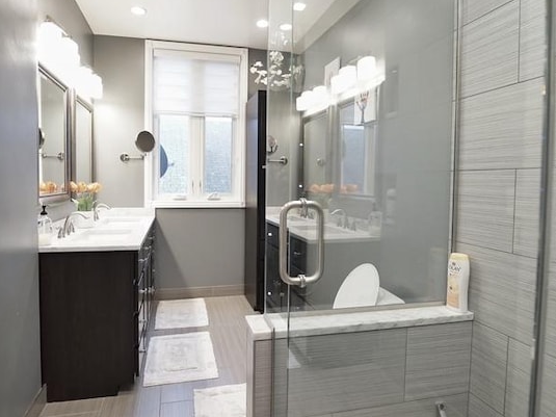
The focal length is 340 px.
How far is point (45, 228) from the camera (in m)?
2.15
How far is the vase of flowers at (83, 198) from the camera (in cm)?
280.7
